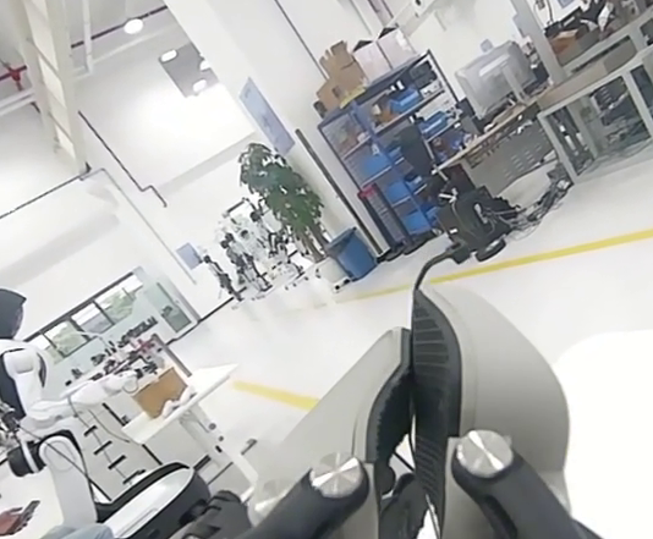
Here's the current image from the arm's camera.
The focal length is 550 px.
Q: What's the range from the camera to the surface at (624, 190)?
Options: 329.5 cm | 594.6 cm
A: 329.5 cm
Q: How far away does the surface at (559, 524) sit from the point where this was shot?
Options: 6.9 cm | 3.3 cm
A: 6.9 cm
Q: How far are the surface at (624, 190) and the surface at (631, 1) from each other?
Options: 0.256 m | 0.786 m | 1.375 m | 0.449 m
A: 1.375 m
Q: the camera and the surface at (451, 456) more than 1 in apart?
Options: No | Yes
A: Yes
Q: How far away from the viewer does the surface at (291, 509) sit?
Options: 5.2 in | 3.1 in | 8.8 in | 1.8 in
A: 3.1 in
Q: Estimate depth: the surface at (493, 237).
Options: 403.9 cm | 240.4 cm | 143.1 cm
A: 403.9 cm
